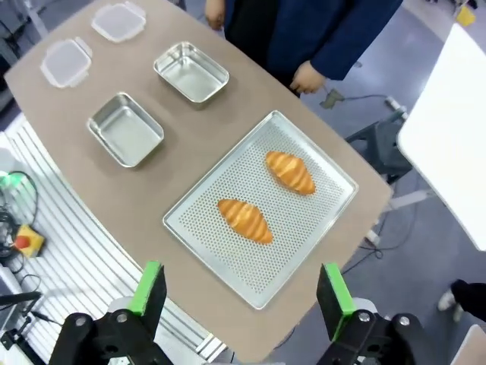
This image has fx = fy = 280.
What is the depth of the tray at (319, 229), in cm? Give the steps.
Actual size ≈ 31.1 cm
Edge pixels: (216, 164), (311, 251)
Apparent size = √((311 - 216)² + (251 - 164)²) = 129 px
Depth = focal length × actual size / apparent size = 280 × 31.1 / 129 = 67.5 cm
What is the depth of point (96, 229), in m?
0.711
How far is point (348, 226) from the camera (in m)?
0.669
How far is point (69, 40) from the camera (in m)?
0.691
